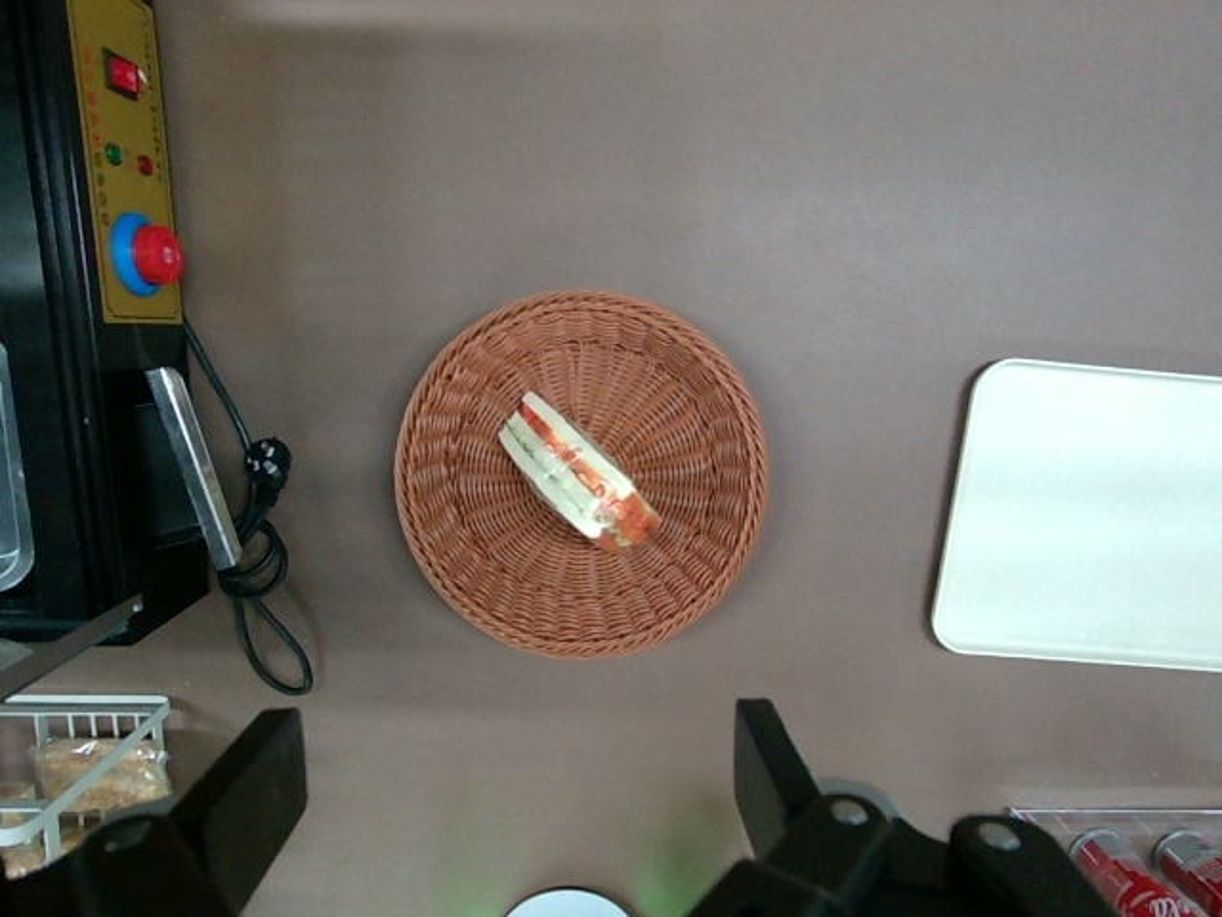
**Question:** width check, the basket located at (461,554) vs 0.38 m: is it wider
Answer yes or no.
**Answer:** No

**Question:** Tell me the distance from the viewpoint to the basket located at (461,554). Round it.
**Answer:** I'd say 0.61 m.

